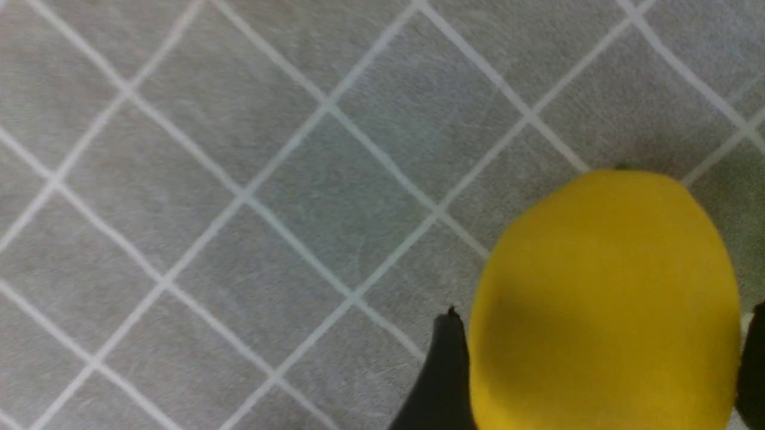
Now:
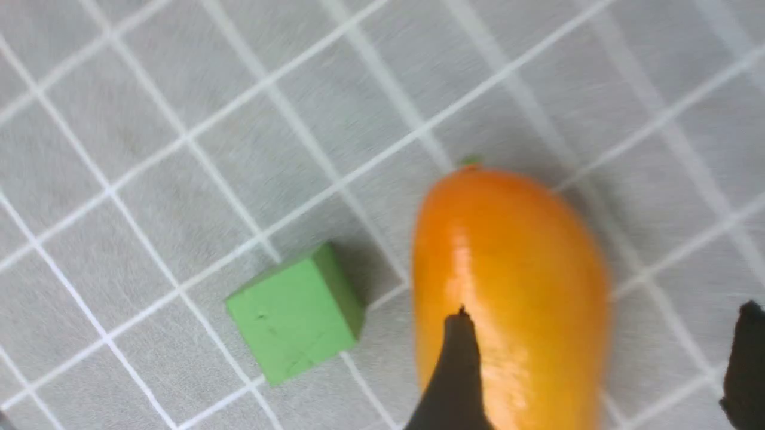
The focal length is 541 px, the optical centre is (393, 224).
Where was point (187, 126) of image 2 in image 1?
out of view
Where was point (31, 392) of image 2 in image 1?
out of view
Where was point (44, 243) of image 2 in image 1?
out of view
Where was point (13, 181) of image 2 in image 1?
out of view
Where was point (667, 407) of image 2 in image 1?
out of view
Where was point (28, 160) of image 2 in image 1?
out of view
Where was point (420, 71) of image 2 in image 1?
[187, 392]
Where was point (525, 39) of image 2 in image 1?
[287, 337]
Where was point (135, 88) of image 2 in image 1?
out of view
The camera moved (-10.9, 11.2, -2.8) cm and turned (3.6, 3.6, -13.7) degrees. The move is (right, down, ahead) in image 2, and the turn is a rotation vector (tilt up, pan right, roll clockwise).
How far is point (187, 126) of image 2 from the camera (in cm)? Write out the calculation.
Same point in image 1: out of view, so can't triangulate
Estimated depth ≈ 21.5 cm
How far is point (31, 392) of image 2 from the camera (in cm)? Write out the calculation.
Same point in image 1: out of view, so can't triangulate
Estimated depth ≈ 22.6 cm
